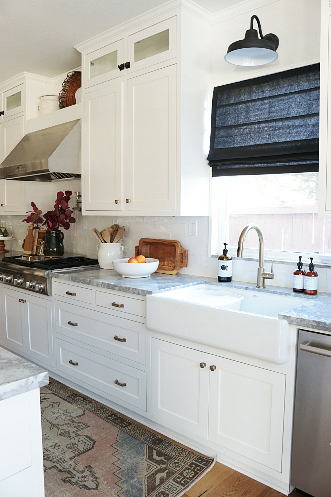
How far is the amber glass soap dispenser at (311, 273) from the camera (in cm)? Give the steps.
Edge pixels: (312, 257), (310, 294)
Real size ~ 21.6 cm
Size in the image = sqrt((312 - 310)**2 + (294 - 257)**2) = 37 px
Focal length ~ 400 px
Distance = focal length * real size / size in the image = 400 * 21.6 / 37 = 233.5 cm
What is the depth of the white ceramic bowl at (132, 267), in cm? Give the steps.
Edge pixels: (113, 265), (158, 265)
Real size ~ 32.1 cm
Size in the image = 158 - 113 = 45 px
Distance = focal length * real size / size in the image = 400 * 32.1 / 45 = 285.3 cm
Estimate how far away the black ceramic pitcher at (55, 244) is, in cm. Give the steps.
Edge pixels: (53, 230), (53, 256)
Real size ~ 24.9 cm
Size in the image = 256 - 230 = 26 px
Distance = focal length * real size / size in the image = 400 * 24.9 / 26 = 383.1 cm
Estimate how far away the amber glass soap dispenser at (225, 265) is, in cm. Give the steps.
Edge pixels: (225, 243), (224, 282)
Real size ~ 26.9 cm
Size in the image = sqrt((225 - 224)**2 + (282 - 243)**2) = 39 px
Distance = focal length * real size / size in the image = 400 * 26.9 / 39 = 275.9 cm
